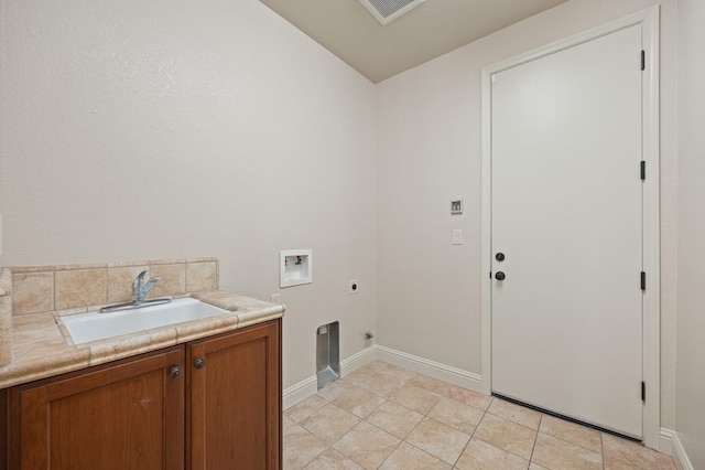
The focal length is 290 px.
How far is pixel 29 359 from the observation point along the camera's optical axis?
2.35 ft

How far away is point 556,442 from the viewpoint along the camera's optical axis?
165 cm

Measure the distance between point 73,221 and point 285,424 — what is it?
5.16 feet

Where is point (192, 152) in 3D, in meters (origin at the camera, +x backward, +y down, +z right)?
(-1.58, -0.44, -0.86)

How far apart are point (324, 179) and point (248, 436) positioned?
1.71 metres

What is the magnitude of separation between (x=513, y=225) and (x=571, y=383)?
3.42 feet

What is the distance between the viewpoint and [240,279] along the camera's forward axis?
179cm

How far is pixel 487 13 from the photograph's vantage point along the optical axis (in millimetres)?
1939

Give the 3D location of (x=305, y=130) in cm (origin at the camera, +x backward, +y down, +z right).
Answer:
(-218, -77, -35)

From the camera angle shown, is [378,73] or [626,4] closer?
[626,4]

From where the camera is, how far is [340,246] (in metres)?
2.46

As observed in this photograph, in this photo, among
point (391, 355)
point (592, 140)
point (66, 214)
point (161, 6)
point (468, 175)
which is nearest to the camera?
point (66, 214)

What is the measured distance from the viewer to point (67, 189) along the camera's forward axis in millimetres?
1214

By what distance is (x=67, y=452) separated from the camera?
76cm

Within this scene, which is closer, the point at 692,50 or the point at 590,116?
the point at 692,50

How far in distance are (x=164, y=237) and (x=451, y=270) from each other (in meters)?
1.96

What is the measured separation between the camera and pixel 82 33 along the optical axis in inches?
48.6

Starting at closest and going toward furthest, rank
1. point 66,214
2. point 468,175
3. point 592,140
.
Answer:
point 66,214, point 592,140, point 468,175

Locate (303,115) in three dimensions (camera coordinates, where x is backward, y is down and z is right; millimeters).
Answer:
(-2164, -879, -361)

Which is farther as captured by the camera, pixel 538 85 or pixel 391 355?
pixel 391 355

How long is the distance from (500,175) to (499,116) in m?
0.43

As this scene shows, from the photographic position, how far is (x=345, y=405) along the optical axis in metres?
2.04

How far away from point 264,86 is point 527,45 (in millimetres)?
1787
